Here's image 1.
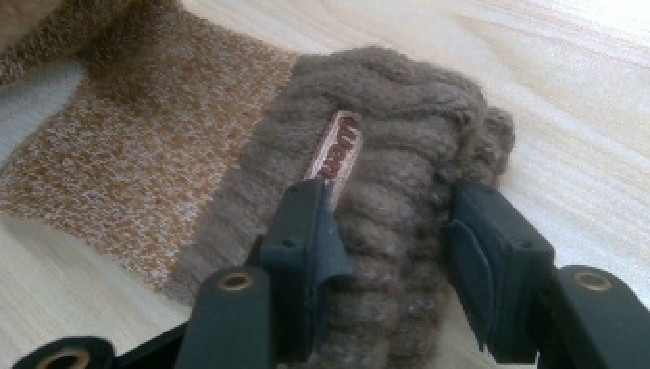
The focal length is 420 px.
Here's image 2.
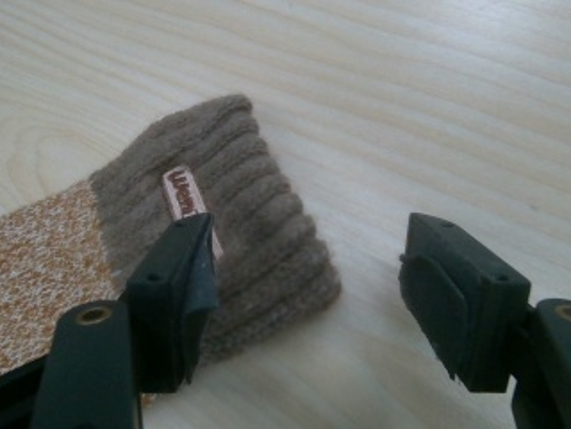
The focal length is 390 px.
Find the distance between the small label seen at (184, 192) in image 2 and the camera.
Roughly 5.3 in.
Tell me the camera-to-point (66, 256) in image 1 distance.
Roughly 6.3 in.
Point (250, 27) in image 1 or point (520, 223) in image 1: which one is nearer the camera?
Point (520, 223) in image 1.
